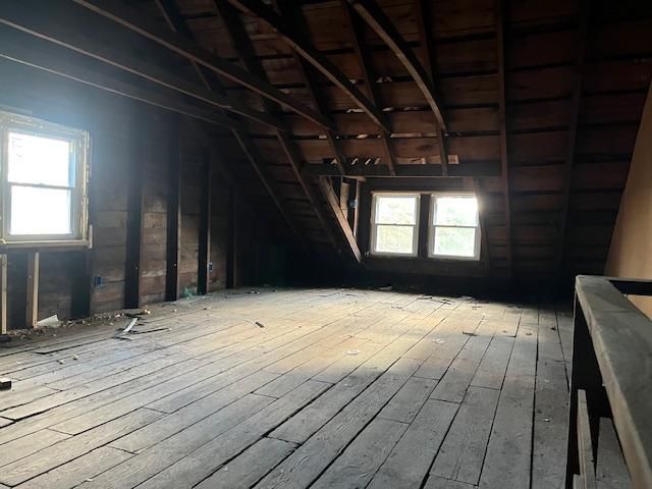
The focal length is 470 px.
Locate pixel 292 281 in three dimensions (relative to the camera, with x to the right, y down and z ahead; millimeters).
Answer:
(-522, 586, 7426)

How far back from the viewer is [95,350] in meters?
3.24

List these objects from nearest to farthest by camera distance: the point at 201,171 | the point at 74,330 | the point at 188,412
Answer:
the point at 188,412 < the point at 74,330 < the point at 201,171

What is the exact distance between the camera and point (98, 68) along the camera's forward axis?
399 cm

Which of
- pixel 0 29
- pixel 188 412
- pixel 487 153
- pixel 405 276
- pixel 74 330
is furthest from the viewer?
pixel 405 276

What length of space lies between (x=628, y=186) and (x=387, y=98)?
7.59ft

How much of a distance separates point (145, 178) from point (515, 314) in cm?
421

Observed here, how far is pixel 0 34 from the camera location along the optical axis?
3133 mm

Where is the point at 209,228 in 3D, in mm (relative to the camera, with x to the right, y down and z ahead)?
(-1443, -195, 5824)

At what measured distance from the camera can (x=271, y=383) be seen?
2689 millimetres

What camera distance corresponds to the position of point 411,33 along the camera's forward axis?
366 centimetres

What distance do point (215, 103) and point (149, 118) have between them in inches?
45.3

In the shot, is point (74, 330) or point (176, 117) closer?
point (74, 330)

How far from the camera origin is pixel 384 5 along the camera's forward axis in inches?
139

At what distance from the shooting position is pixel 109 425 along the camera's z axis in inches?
82.4

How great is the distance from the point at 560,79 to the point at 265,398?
3234 millimetres

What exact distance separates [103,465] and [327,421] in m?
0.95

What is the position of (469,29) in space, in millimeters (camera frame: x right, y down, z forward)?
(1069, -1610, 3518)

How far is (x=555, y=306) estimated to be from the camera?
18.8ft

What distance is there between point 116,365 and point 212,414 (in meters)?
1.03

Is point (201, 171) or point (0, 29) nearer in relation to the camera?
point (0, 29)

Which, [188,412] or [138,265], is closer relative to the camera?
[188,412]

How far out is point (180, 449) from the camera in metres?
1.89
